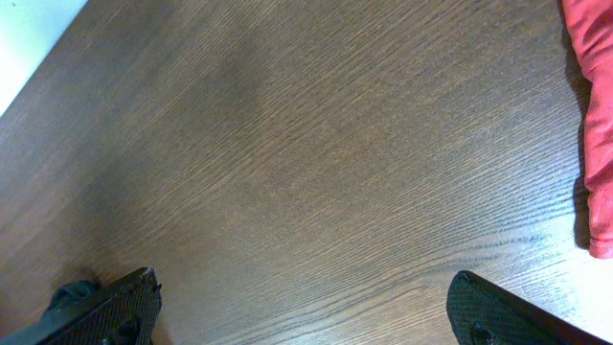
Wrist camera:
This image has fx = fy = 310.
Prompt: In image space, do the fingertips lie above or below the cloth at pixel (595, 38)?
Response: below

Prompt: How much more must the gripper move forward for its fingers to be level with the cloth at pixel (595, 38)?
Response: 5.7 in

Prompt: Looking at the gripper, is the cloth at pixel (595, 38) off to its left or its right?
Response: right

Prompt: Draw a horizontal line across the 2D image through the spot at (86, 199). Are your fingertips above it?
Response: no

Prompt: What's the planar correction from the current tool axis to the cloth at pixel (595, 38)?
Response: 7.3 in right / 2.6 in up

